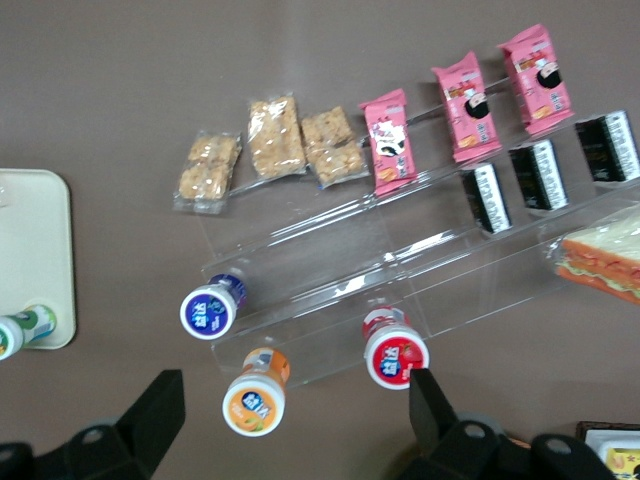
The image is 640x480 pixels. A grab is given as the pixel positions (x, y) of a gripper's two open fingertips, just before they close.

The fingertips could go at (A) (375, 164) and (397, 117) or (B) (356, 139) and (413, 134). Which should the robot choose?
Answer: B

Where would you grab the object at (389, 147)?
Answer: [[361, 150], [412, 140]]

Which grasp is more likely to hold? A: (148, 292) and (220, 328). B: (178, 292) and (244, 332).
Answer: B

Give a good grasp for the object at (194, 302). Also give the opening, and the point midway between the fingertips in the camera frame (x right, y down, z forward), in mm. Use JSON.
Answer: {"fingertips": [[191, 282], [239, 330]], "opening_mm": 76, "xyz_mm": [-121, 73, 428]}

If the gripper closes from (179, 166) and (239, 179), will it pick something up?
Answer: Yes

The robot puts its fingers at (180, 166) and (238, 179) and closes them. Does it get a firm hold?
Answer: Yes

